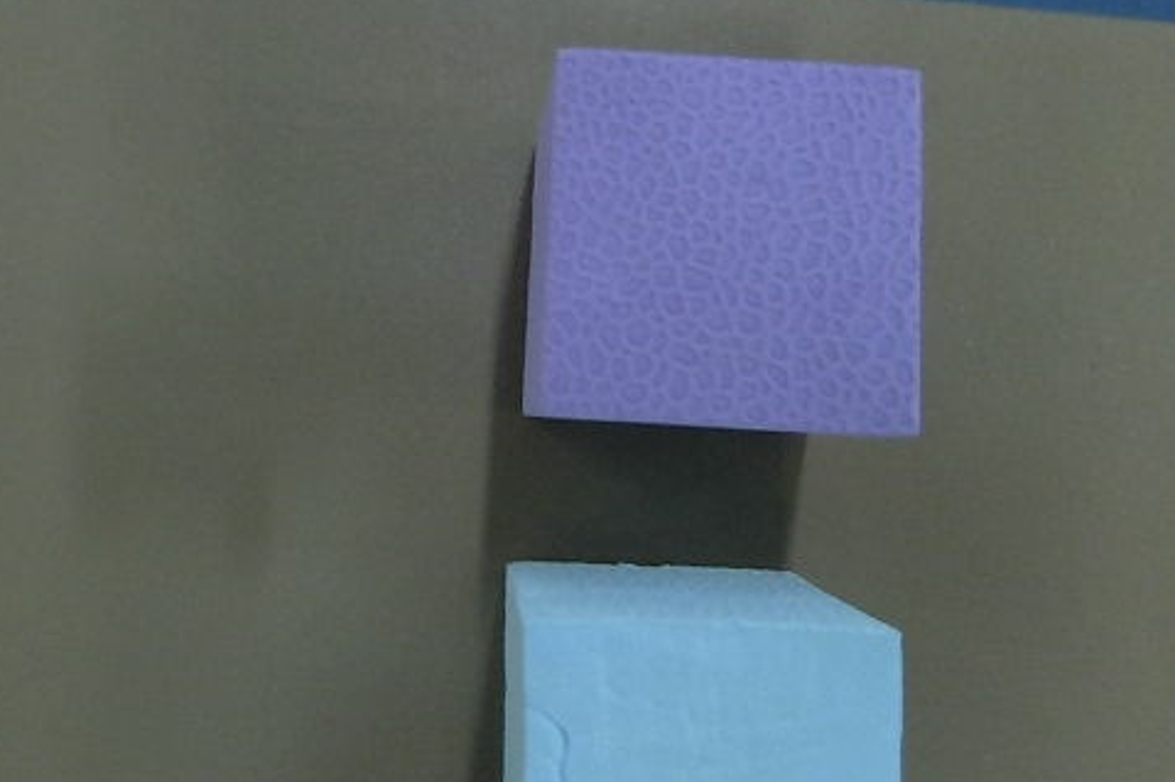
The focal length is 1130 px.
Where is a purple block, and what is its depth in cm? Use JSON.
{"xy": [722, 239], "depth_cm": 18.4}
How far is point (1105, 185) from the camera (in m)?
0.246
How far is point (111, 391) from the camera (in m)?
0.241
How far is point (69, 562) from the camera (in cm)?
23.7
